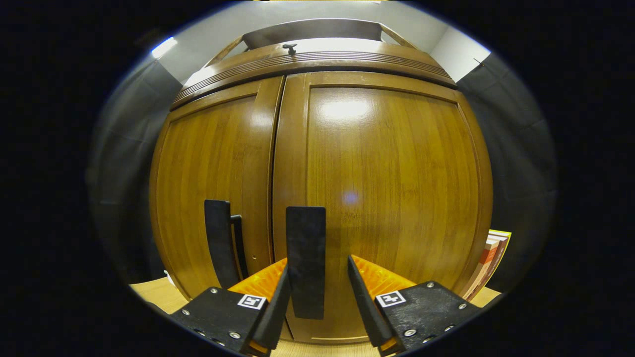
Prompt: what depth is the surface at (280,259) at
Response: Approx. 14.1 centimeters

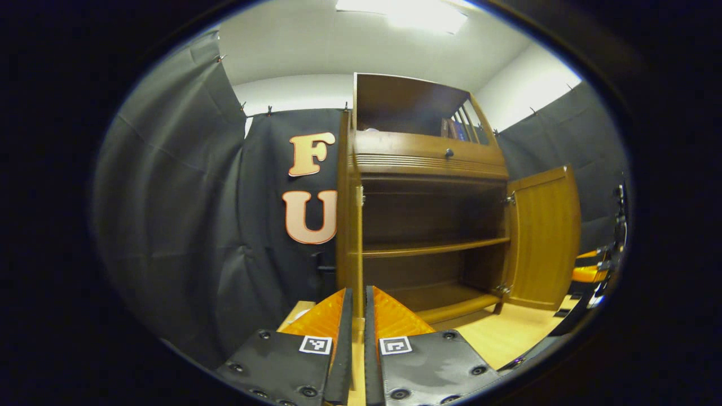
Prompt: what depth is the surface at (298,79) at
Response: Approx. 145.2 centimeters

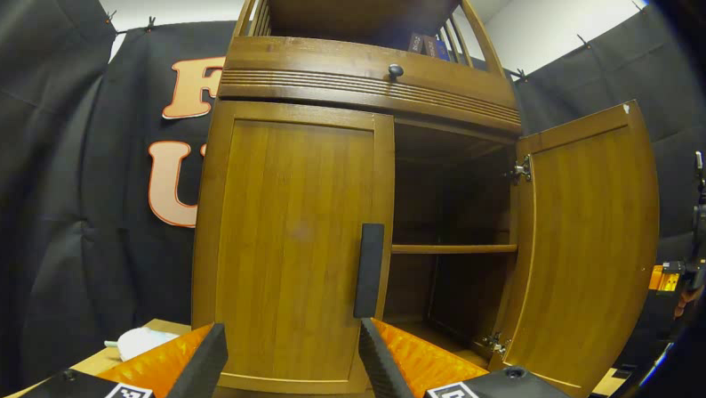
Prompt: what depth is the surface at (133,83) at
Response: Approx. 75.6 centimeters

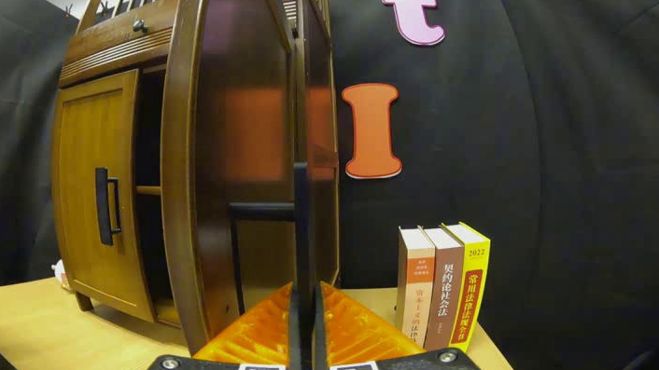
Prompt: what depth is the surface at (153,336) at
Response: Approx. 48.3 centimeters

